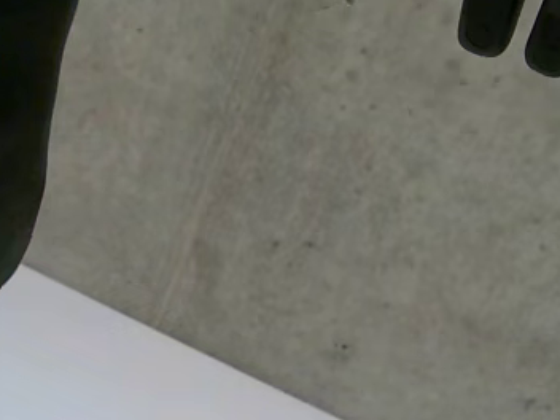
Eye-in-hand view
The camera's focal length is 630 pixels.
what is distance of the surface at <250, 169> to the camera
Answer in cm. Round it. Around 70 cm.
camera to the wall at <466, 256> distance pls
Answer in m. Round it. Around 0.65 m.
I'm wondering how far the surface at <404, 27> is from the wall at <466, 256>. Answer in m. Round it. Around 0.25 m.
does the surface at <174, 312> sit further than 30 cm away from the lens Yes.
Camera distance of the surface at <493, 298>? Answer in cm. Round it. Around 64 cm.
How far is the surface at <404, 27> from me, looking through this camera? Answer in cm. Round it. Around 64 cm.
